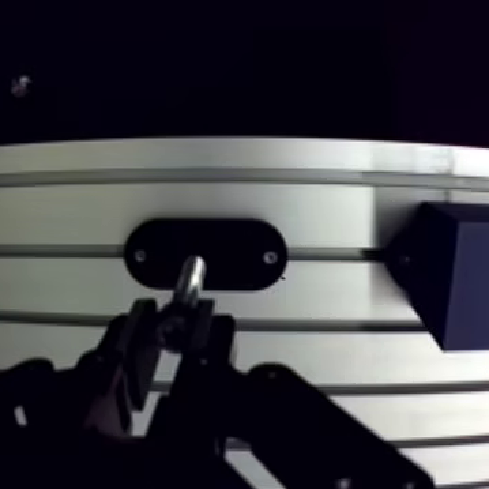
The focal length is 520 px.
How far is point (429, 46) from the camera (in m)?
0.30
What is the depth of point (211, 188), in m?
0.32
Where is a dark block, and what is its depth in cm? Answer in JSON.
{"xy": [477, 255], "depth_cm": 26.4}
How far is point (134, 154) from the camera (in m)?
0.32
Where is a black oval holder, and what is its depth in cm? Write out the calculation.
Position in the image: (239, 244)
Edge pixels: (124, 252), (286, 256)
Span in the image = sqrt((286 - 124)**2 + (256 - 252)**2) = 162 px
Physical span ~ 10.3 cm
Depth = focal length * physical span / span in the image = 520 * 10.3 / 162 = 33.1 cm
